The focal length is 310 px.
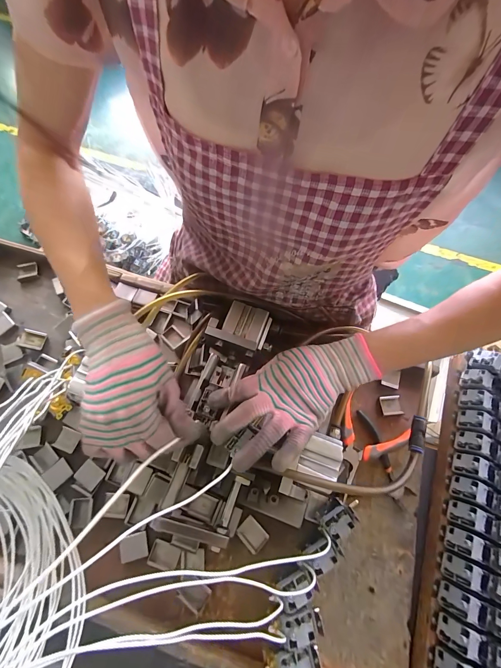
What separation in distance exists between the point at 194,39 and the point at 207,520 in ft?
1.468

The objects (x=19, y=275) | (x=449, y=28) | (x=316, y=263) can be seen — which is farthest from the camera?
(x=19, y=275)

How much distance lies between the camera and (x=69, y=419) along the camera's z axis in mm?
411

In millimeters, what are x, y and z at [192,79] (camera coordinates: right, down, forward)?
(-39, -170, 206)

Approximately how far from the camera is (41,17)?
222mm

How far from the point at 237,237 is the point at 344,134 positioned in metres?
0.140

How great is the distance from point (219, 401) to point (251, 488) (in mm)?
122

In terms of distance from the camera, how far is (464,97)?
176 millimetres

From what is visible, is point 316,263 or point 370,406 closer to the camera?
point 316,263

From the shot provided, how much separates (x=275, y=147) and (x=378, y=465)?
39.7 cm

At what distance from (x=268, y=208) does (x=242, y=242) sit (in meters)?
0.063

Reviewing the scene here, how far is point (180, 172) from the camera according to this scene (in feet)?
0.885

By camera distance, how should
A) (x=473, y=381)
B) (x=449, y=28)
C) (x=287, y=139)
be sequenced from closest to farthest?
(x=449, y=28), (x=287, y=139), (x=473, y=381)

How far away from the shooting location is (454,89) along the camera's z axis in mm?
169

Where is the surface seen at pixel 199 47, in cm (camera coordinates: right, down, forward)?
(-3.2, -17.9, 19.2)

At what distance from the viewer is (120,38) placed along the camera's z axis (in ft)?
0.720

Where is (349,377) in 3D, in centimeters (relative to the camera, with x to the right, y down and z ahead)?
(11.0, 4.9, 34.4)

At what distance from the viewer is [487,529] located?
13.56 inches

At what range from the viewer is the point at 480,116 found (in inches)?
7.37

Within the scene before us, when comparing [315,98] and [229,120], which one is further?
[229,120]

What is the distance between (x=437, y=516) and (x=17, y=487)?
48.0 centimetres

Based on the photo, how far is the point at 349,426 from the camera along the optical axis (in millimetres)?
414

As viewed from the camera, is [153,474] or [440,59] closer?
[440,59]
